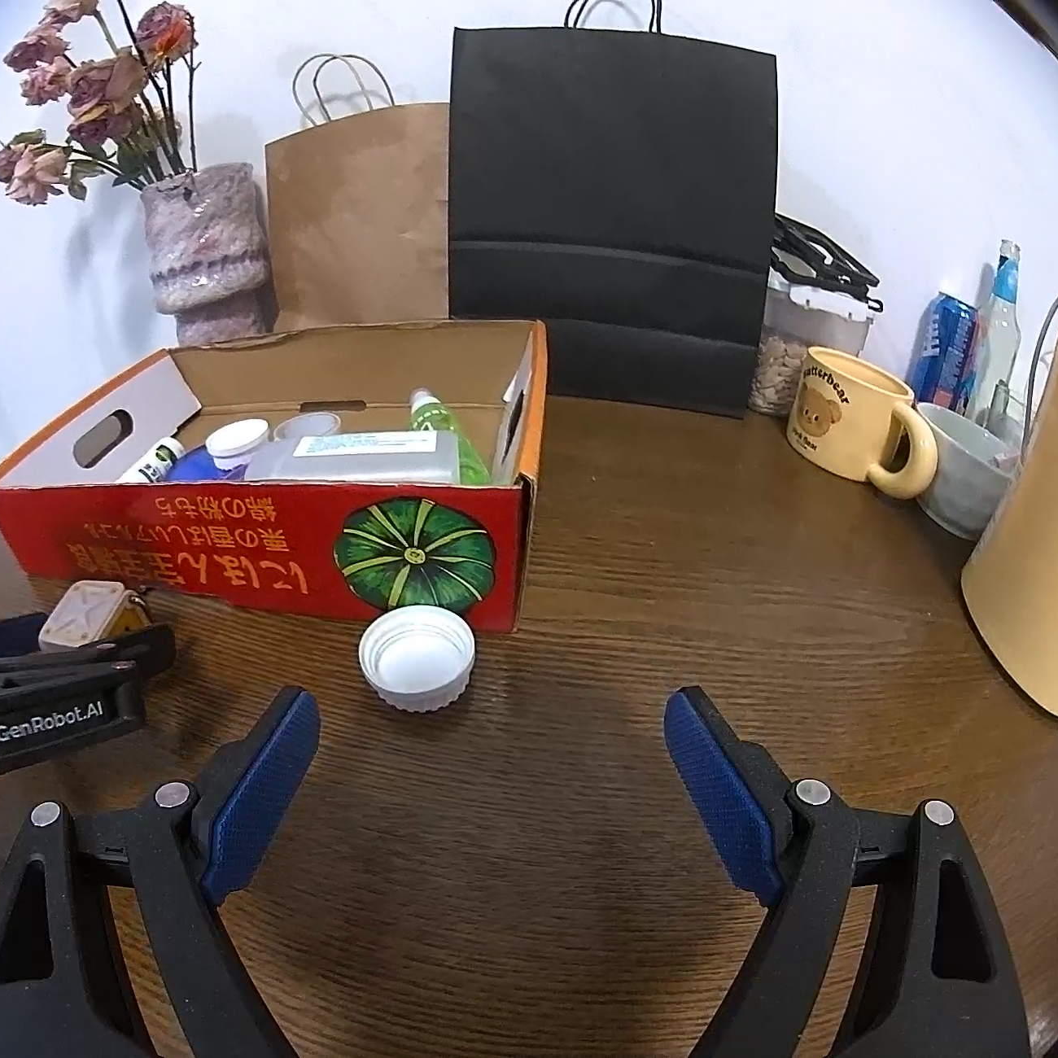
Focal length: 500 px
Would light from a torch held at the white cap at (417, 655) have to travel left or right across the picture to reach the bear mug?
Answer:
right
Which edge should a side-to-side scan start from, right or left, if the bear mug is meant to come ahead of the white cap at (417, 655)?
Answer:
right
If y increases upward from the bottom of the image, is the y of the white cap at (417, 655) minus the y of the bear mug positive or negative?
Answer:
negative
